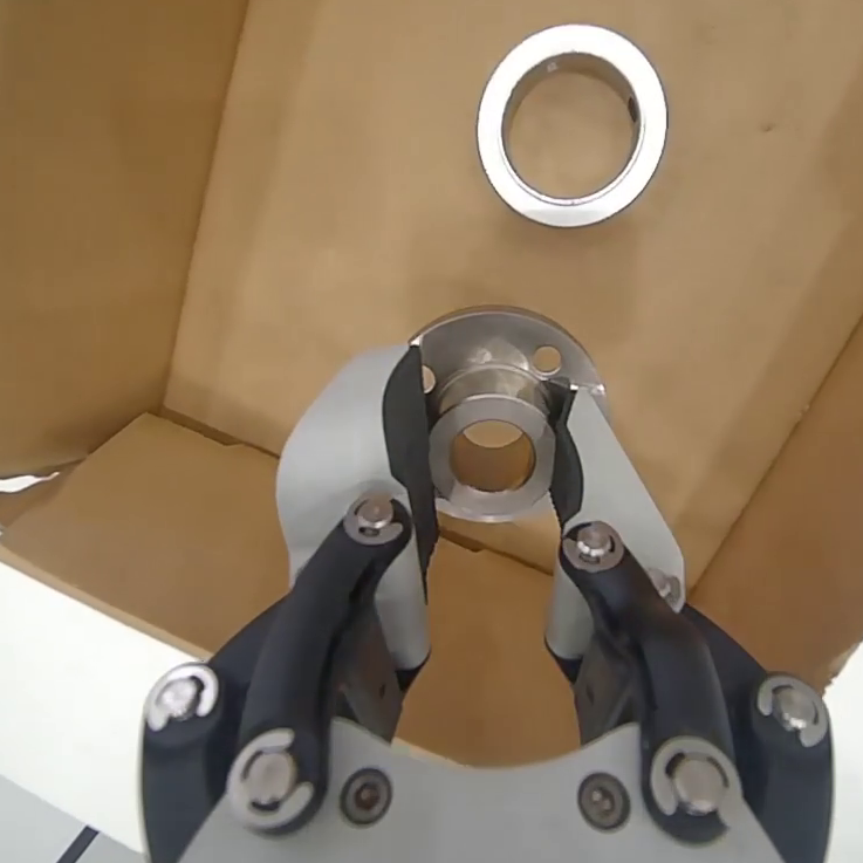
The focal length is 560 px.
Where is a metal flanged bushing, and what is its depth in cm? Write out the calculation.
Position in the image: (563, 49)
Endpoints: (572, 25), (572, 226)
Span in the image = 226 - 25 = 201 px
Physical span ≈ 4.9 cm
Distance = focal length × physical span / span in the image = 560 × 4.9 / 201 = 13.7 cm
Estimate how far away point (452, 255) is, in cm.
17.1
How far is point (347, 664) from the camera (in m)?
0.075
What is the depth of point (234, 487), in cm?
18.5
